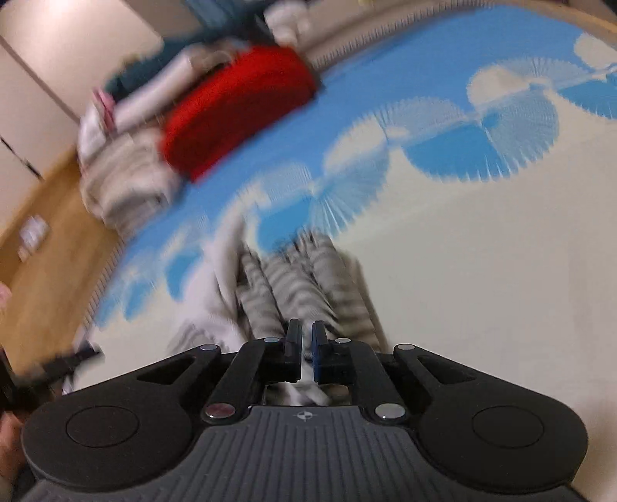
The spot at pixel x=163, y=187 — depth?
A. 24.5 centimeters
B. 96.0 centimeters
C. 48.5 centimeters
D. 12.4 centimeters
B. 96.0 centimeters
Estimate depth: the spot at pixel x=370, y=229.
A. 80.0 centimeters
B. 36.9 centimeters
B. 36.9 centimeters
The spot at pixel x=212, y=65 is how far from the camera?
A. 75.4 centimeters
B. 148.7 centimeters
A. 75.4 centimeters
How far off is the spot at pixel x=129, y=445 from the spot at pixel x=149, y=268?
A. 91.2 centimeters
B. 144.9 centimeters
A. 91.2 centimeters
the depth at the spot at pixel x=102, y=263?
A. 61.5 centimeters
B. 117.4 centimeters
B. 117.4 centimeters
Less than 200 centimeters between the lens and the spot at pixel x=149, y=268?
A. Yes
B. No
A. Yes
